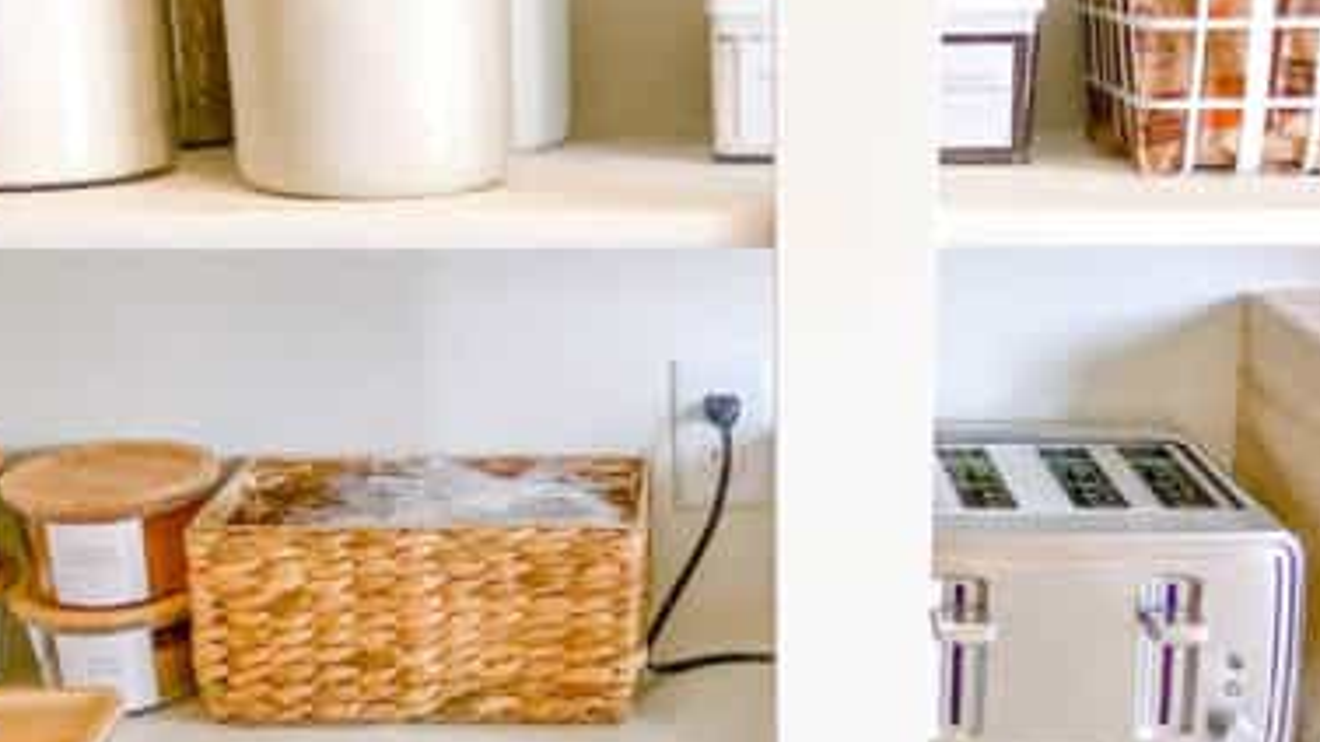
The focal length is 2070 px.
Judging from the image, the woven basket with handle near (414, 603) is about 28cm long.
